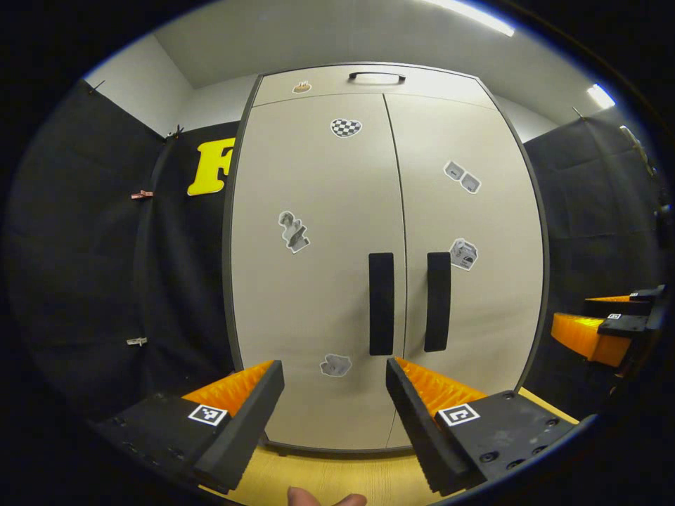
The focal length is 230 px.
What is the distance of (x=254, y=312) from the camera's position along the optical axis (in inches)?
12.39

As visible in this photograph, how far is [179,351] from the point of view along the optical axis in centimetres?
74.5

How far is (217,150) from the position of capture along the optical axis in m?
0.833

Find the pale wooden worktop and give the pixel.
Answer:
[336, 478]

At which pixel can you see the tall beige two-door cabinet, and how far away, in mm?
[336, 280], 305 mm

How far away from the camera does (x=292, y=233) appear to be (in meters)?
0.315

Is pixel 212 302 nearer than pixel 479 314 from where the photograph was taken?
No

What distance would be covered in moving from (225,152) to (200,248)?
0.502 meters

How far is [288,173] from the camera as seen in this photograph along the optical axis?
32.2 centimetres

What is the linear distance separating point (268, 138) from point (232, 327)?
1.205 feet

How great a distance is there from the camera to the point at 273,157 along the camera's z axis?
0.326m

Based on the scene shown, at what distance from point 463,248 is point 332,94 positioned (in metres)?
0.391

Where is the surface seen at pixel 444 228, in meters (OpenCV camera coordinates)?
(0.148, -0.038, 0.284)

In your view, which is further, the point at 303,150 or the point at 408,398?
the point at 303,150

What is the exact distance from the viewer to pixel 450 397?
0.079 metres

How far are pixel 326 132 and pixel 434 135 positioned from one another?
17.7cm

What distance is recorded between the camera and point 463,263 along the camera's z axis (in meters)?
0.279

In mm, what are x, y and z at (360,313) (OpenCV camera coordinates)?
(32, 95, 299)

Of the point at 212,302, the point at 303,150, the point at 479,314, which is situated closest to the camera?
the point at 479,314
